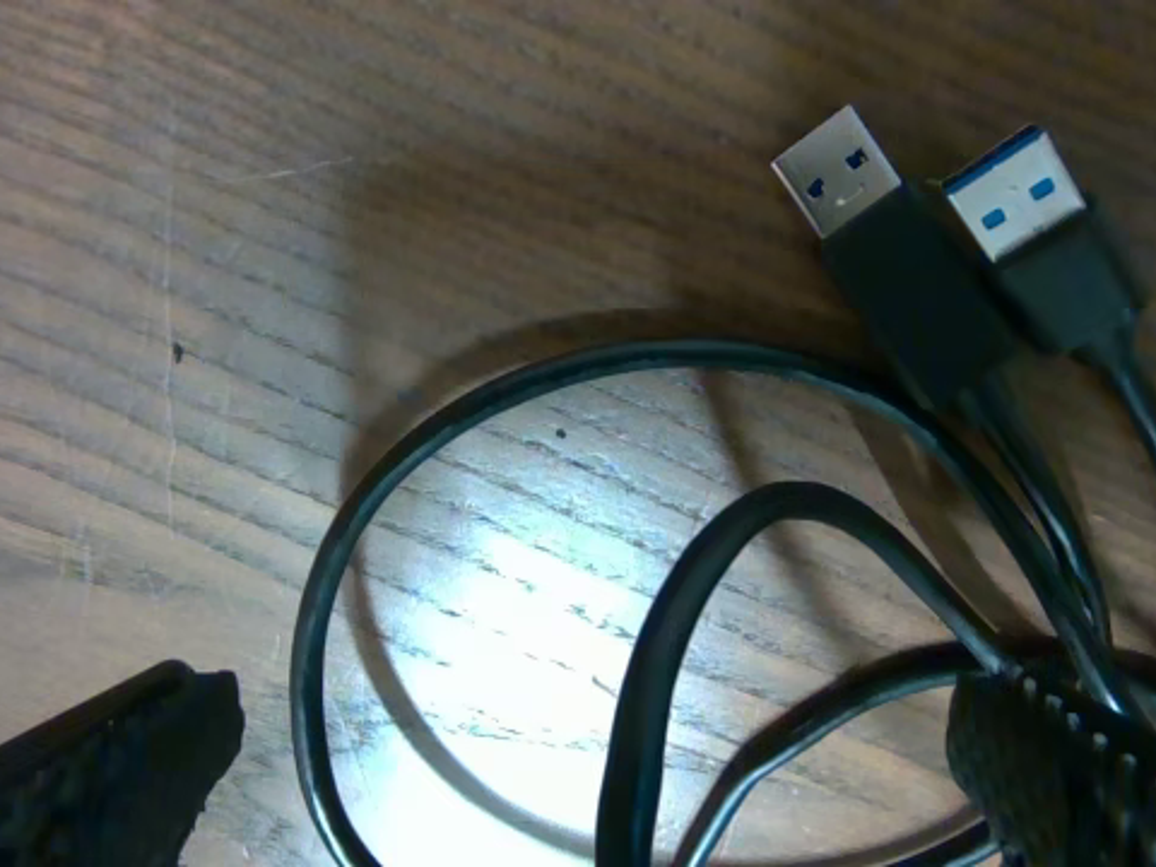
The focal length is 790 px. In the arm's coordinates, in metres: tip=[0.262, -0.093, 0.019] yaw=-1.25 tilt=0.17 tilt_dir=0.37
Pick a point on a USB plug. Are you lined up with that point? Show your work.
USB plug: at (904, 273)
Spot straight below the gripper: (591, 589)
Error right in the image ≈ 0.040 m
Error up in the image ≈ 0.051 m
Image right, in the arm's axes = (cos(yaw), sin(yaw)) = (cos(-1.25), sin(-1.25)) = (0.315, -0.949)
Image up, in the arm's axes = (-sin(yaw), cos(yaw)) = (0.949, 0.315)
Move = error right · image right + error up · image up = 0.040 · (0.315, -0.949) + 0.051 · (0.949, 0.315) = (0.061, -0.022) m
New position = tip + move = (0.262, -0.093) + (0.061, -0.022) = (0.323, -0.115) m
Distance to move = √(0.061² + (-0.022)²) = 0.065 m
Lined up (within 0.02 m)? 0.065 ≥ 0.02, so no
